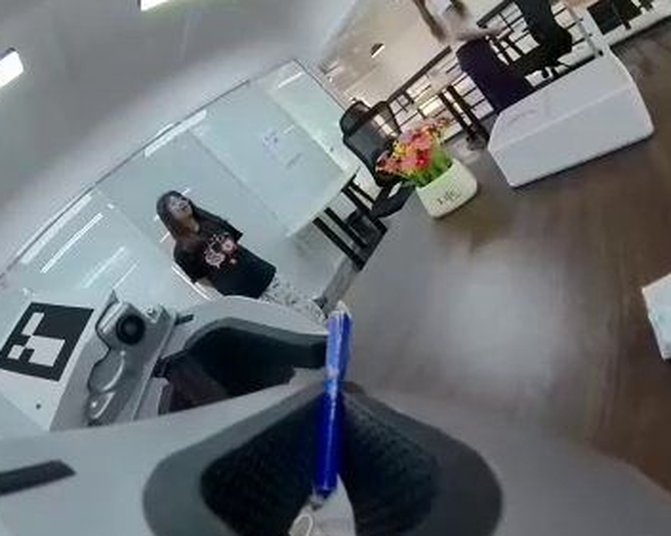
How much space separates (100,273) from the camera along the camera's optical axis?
2071 millimetres

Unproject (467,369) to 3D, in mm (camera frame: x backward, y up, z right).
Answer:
(-312, -119, 153)

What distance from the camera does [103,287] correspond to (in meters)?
2.075

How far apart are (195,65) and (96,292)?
266.0cm

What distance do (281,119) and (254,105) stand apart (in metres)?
0.361

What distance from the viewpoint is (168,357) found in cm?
15.1

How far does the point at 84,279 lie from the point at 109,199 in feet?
2.451

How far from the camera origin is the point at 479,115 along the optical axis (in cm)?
316.5

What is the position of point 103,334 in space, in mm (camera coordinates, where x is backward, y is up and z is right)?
(-132, -39, -127)

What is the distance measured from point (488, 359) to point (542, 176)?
1.102 ft

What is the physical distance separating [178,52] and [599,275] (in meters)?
3.898

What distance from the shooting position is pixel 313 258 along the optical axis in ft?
10.394

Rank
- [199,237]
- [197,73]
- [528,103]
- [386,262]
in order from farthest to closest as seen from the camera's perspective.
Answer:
[197,73] > [199,237] > [386,262] > [528,103]

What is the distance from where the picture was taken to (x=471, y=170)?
67.4cm

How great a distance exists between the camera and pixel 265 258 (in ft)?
9.433

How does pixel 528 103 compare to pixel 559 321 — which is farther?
pixel 528 103

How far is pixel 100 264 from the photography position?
2.077 m

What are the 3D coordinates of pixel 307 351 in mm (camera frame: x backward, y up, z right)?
(-156, -46, -15)

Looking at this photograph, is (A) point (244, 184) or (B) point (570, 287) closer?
(B) point (570, 287)

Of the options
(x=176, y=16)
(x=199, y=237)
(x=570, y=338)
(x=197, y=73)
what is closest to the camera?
(x=570, y=338)

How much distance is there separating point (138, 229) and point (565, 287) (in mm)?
2874

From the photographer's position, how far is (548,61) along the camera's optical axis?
185.1 centimetres

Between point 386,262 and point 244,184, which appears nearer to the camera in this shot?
point 386,262
